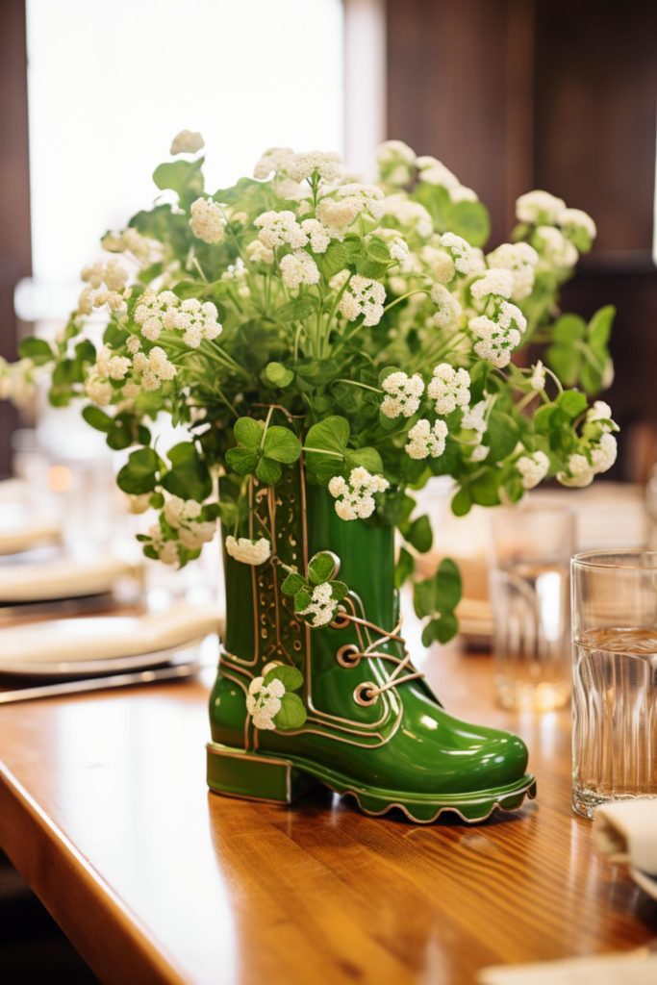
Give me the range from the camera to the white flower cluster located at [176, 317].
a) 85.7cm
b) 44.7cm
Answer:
a
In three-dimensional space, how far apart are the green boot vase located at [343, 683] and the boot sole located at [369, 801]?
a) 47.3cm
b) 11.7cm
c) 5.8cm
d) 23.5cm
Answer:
c
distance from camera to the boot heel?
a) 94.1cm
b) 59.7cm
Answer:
a
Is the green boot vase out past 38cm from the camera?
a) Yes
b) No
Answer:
a
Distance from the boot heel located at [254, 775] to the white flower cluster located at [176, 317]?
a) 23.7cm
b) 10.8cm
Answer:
a
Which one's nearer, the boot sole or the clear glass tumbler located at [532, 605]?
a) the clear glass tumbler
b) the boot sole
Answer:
b
